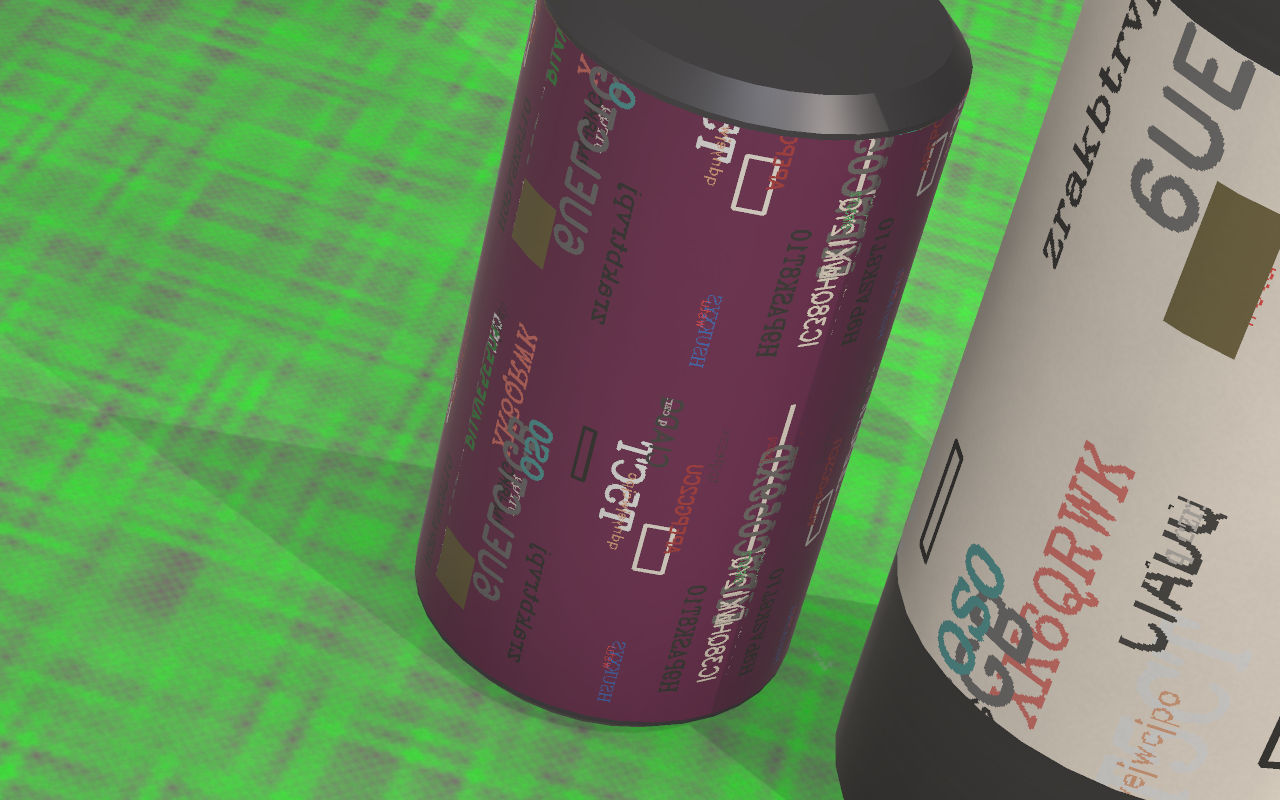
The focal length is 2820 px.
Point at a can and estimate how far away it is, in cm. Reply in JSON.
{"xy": [678, 339], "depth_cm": 41.5}
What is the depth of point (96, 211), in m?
0.554
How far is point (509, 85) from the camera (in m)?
0.629
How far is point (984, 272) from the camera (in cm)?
60.8
